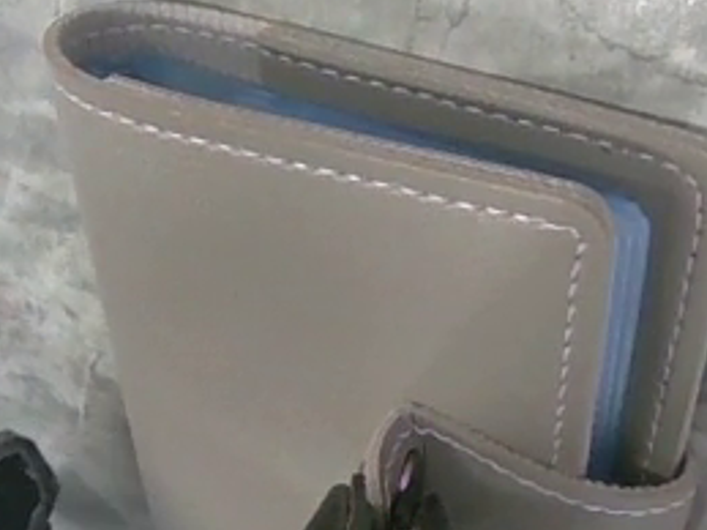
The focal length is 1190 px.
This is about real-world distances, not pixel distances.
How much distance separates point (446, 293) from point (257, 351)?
2.9 cm

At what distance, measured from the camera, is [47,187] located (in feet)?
0.592

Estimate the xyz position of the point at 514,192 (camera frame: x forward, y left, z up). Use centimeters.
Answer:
(12.1, -1.7, 0.7)

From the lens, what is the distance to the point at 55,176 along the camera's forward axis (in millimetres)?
178

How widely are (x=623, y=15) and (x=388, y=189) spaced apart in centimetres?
3.0

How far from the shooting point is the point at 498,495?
14.2 cm

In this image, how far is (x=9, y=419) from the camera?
223 millimetres

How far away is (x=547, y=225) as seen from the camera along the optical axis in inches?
4.80

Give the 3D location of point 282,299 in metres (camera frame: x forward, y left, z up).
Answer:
(0.141, 0.008, -0.004)

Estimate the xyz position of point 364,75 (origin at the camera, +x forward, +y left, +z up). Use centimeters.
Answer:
(13.6, -0.2, 2.1)

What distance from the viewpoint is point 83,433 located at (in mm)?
214

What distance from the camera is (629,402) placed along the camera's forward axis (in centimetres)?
13.8

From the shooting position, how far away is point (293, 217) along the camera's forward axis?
0.133 m

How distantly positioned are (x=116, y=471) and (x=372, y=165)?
11.1 cm

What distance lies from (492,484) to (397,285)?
28 mm

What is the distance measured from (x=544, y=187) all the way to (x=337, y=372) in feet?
0.127

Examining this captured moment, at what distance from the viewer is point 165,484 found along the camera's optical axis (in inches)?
7.00
